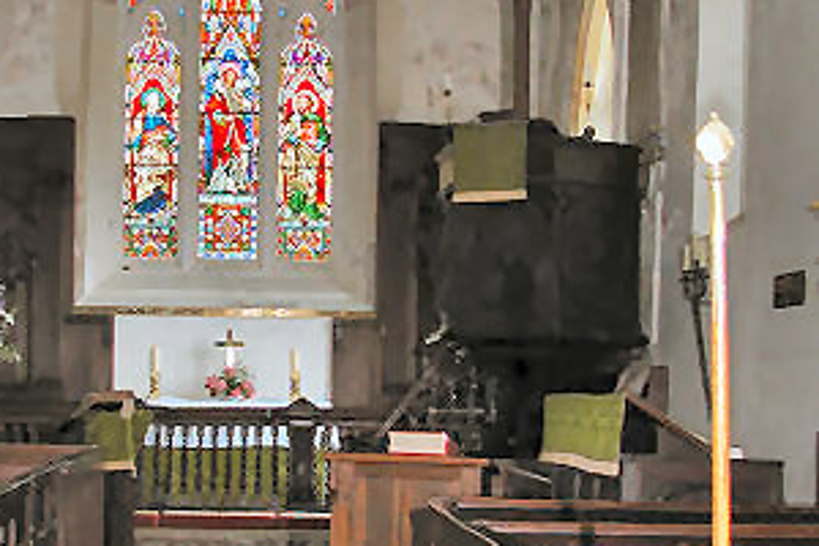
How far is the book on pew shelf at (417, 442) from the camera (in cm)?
487.5
